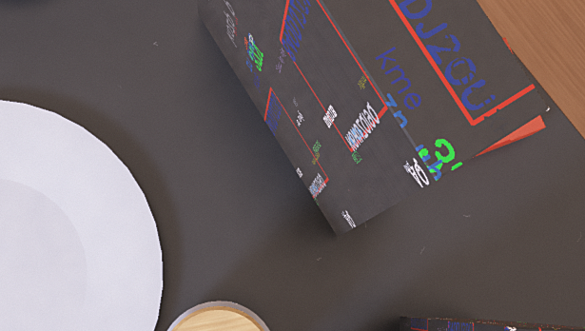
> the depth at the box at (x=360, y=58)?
28.9 centimeters
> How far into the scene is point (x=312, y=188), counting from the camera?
52.8 centimeters
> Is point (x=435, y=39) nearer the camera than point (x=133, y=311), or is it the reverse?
point (x=435, y=39)
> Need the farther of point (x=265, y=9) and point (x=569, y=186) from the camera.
point (x=569, y=186)
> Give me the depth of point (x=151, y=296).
50.8 centimeters
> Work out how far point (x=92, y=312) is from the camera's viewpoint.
51.3 centimeters
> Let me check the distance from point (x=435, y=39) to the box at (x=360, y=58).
3.1 centimeters
